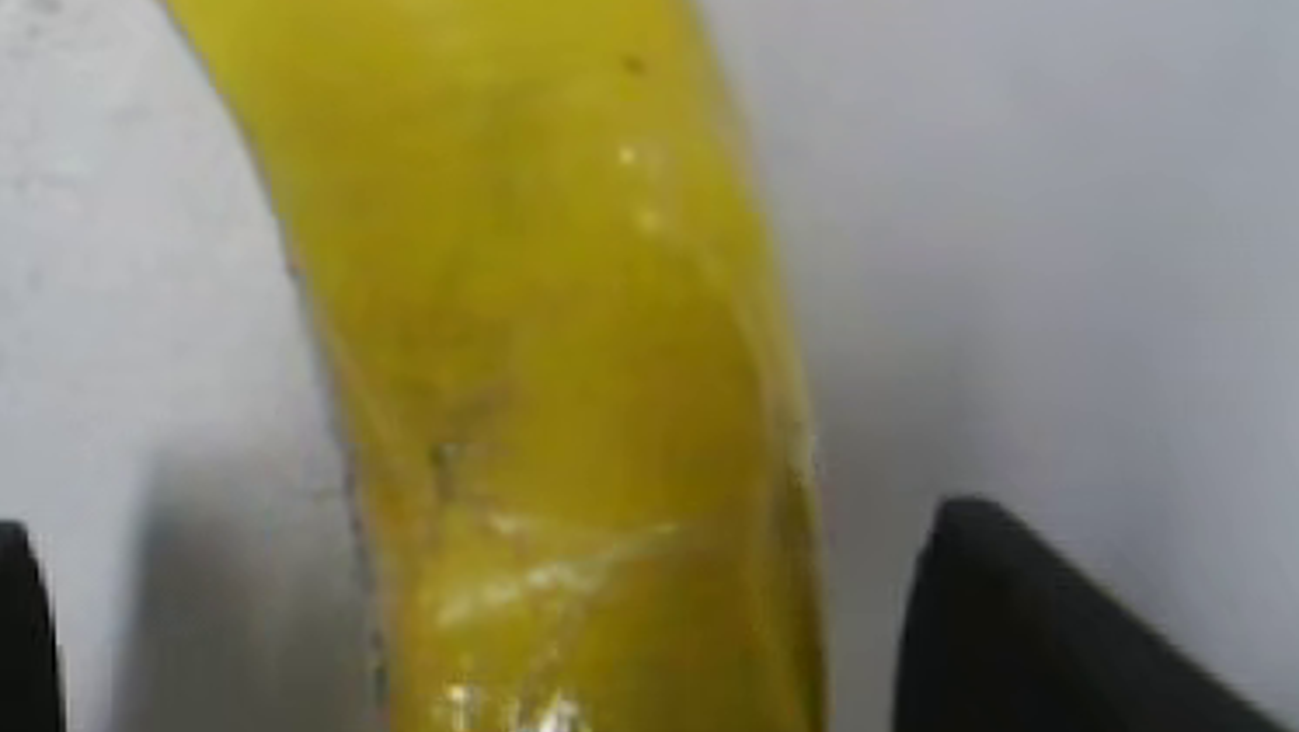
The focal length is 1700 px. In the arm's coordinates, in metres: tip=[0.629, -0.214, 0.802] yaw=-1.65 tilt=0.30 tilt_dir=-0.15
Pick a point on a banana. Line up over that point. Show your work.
Banana: at (503, 231)
Going straight down, the gripper lands at: (492, 661)
Error right in the picture ≈ 0.000 m
Error up in the picture ≈ 0.032 m
Picture right, in the arm's axes = (cos(yaw), sin(yaw)) = (cos(-1.65), sin(-1.65)) = (-0.079, -0.997)
Picture up, in the arm's axes = (-sin(yaw), cos(yaw)) = (0.997, -0.079)
Move = error right * picture right + error up * picture up = 0.000 * (-0.079, -0.997) + 0.032 * (0.997, -0.079) = (0.032, -0.003) m
New position = tip + move = (0.629, -0.214) + (0.032, -0.003) = (0.661, -0.217) m
Length of the move = sqrt(0.032^2 + (-0.003)^2) = 0.032 m
Lined up to begin with (within 0.02 m)? 0.032 >= 0.02, so no
